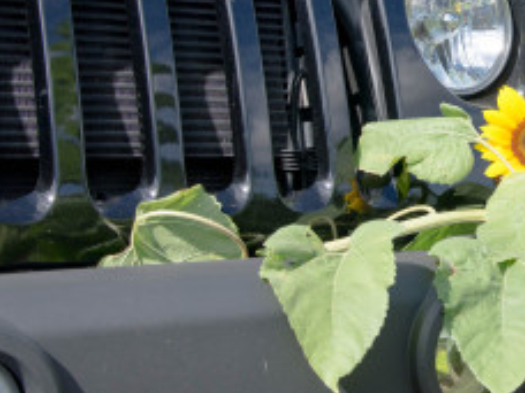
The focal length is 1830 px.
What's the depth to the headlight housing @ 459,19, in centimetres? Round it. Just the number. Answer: 226
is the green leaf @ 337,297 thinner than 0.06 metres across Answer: no
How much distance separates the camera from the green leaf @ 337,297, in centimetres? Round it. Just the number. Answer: 173
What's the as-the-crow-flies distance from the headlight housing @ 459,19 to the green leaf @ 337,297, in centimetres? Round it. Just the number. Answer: 62
